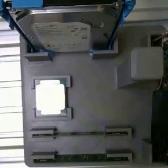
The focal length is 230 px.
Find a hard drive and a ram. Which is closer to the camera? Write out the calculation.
Hard drive: pixel (63, 29), depth ≈ 24.0 cm
Ram: pixel (80, 158), depth ≈ 34.2 cm
Compare the depths: 24.0 < 34.2
Answer: hard drive
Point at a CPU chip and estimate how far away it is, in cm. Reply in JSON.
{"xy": [51, 96], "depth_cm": 33.3}
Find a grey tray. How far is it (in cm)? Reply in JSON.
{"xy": [100, 111], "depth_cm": 34.4}
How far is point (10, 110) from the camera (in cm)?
35.9
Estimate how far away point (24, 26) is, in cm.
22.8
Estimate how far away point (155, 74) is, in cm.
20.3
